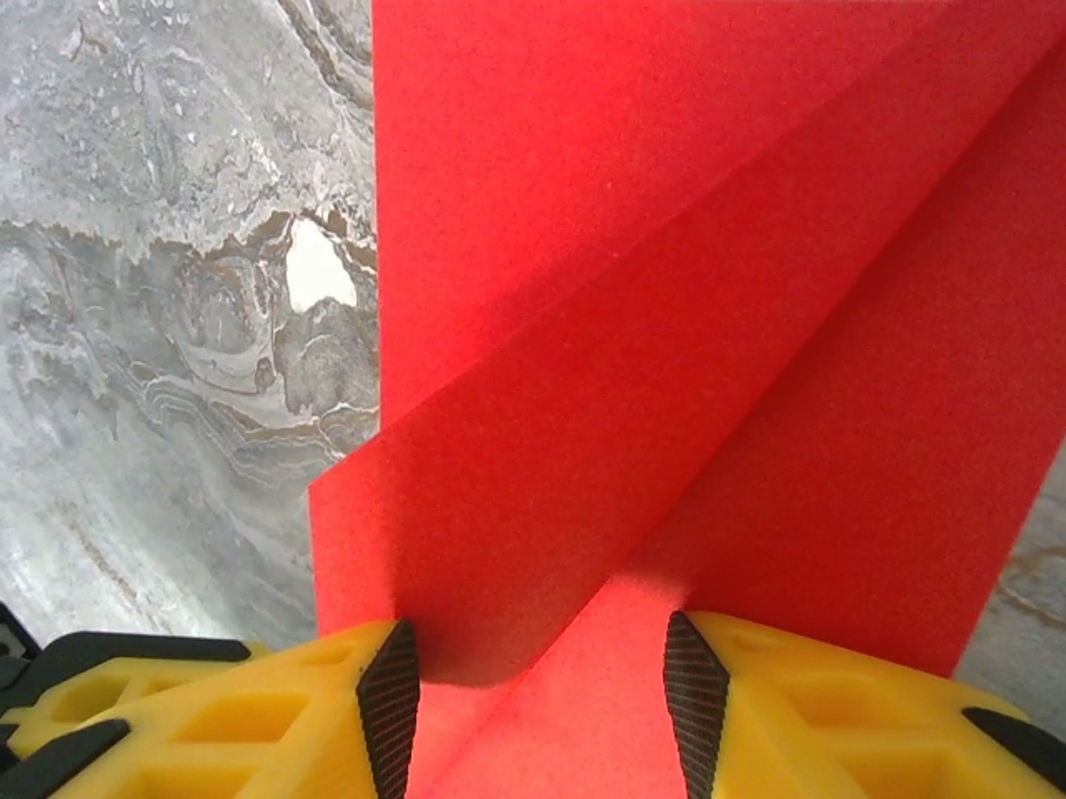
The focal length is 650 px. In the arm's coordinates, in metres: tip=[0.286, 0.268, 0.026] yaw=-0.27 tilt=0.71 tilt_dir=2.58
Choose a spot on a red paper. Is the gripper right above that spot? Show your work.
Red paper: pixel (850, 516)
Spot straight below the gripper: (558, 634)
Error right in the picture ≈ 0.036 m
Error up in the picture ≈ 0.025 m
Picture right, in the arm's axes = (cos(yaw), sin(yaw)) = (cos(-0.27), sin(-0.27)) = (0.964, -0.267)
Picture up, in the arm's axes = (-sin(yaw), cos(yaw)) = (0.267, 0.964)
Move = error right * picture right + error up * picture up = 0.036 * (0.964, -0.267) + 0.025 * (0.267, 0.964) = (0.041, 0.014) m
New position = tip + move = (0.286, 0.268) + (0.041, 0.014) = (0.327, 0.282) m
Distance to move = sqrt(0.041^2 + 0.014^2) = 0.043 m
Lined up (within 0.02 m)? 0.043 >= 0.02, so no
